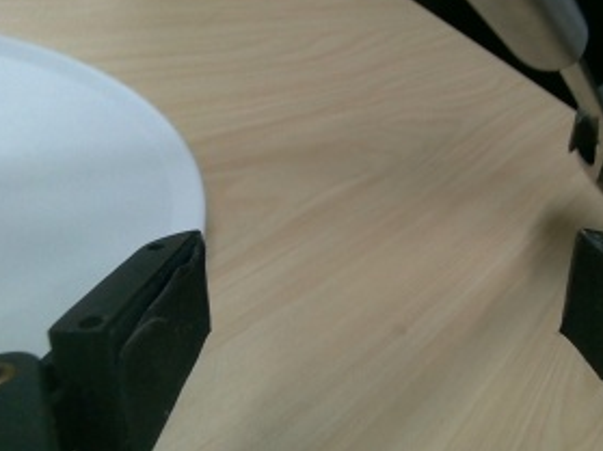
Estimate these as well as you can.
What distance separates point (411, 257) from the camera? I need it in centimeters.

It's about 23.5 centimeters away.

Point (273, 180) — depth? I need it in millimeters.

Somewhere near 244 millimeters.

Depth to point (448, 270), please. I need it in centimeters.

About 23.6 centimeters.

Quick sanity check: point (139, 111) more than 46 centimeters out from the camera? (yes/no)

No

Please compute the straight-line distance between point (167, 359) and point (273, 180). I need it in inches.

Around 6.8 inches, point to point.

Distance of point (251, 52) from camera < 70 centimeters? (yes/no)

Yes

